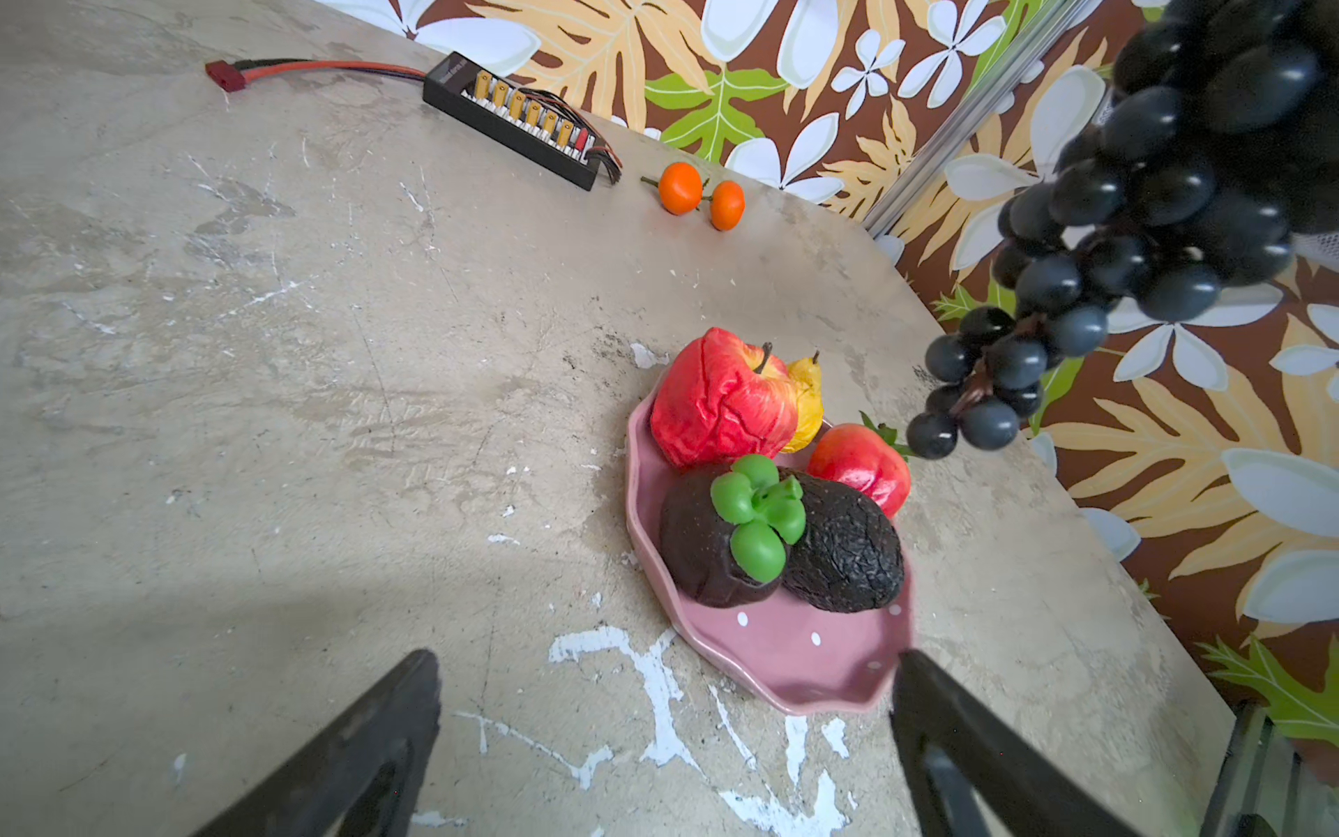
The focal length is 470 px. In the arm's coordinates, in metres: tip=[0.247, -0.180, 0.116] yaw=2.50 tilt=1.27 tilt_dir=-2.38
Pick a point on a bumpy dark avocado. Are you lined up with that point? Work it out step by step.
Bumpy dark avocado: at (846, 543)
Where the gripper would land if lowered vertically: (520, 766)
Gap right in the picture ≈ 0.119 m
Gap up in the picture ≈ 0.081 m
Picture right, in the arm's axes = (cos(yaw), sin(yaw)) = (cos(2.50), sin(2.50)) = (-0.801, 0.598)
Picture up, in the arm's axes = (-sin(yaw), cos(yaw)) = (-0.598, -0.801)
Move = gap right × picture right + gap up × picture up = 0.119 × (-0.801, 0.598) + 0.081 × (-0.598, -0.801) = (-0.144, 0.006) m
New position = tip + move = (0.247, -0.180) + (-0.144, 0.006) = (0.103, -0.174) m
Distance to move = √((-0.144)² + 0.006²) = 0.144 m
Lined up (within 0.02 m)? 0.144 ≥ 0.02, so no
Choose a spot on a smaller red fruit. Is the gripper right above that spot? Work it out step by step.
Smaller red fruit: at (861, 462)
Where the gripper would land if lowered vertically: (520, 766)
Gap right in the picture ≈ 0.156 m
Gap up in the picture ≈ 0.142 m
Picture right, in the arm's axes = (cos(yaw), sin(yaw)) = (cos(2.50), sin(2.50)) = (-0.801, 0.598)
Picture up, in the arm's axes = (-sin(yaw), cos(yaw)) = (-0.598, -0.801)
Move = gap right × picture right + gap up × picture up = 0.156 × (-0.801, 0.598) + 0.142 × (-0.598, -0.801) = (-0.210, -0.020) m
New position = tip + move = (0.247, -0.180) + (-0.210, -0.020) = (0.037, -0.200) m
Distance to move = √((-0.210)² + (-0.020)²) = 0.211 m
Lined up (within 0.02 m)? 0.211 ≥ 0.02, so no
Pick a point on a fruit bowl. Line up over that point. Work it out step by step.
Fruit bowl: at (790, 667)
Where the gripper would land if lowered vertically: (520, 766)
Gap right in the picture ≈ 0.120 m
Gap up in the picture ≈ 0.045 m
Picture right, in the arm's axes = (cos(yaw), sin(yaw)) = (cos(2.50), sin(2.50)) = (-0.801, 0.598)
Picture up, in the arm's axes = (-sin(yaw), cos(yaw)) = (-0.598, -0.801)
Move = gap right × picture right + gap up × picture up = 0.120 × (-0.801, 0.598) + 0.045 × (-0.598, -0.801) = (-0.123, 0.036) m
New position = tip + move = (0.247, -0.180) + (-0.123, 0.036) = (0.124, -0.144) m
Distance to move = √((-0.123)² + 0.036²) = 0.128 m
Lined up already (within 0.02 m)? 0.128 ≥ 0.02, so no
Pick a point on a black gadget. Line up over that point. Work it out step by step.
Black gadget: at (522, 119)
Where the gripper would land if lowered vertically: (520, 766)
Gap right in the picture ≈ -0.094 m
Gap up in the picture ≈ 0.407 m
Picture right, in the arm's axes = (cos(yaw), sin(yaw)) = (cos(2.50), sin(2.50)) = (-0.801, 0.598)
Picture up, in the arm's axes = (-sin(yaw), cos(yaw)) = (-0.598, -0.801)
Move = gap right × picture right + gap up × picture up = -0.094 × (-0.801, 0.598) + 0.407 × (-0.598, -0.801) = (-0.168, -0.382) m
New position = tip + move = (0.247, -0.180) + (-0.168, -0.382) = (0.079, -0.562) m
Distance to move = √((-0.168)² + (-0.382)²) = 0.417 m
Lined up already (within 0.02 m)? 0.417 ≥ 0.02, so no
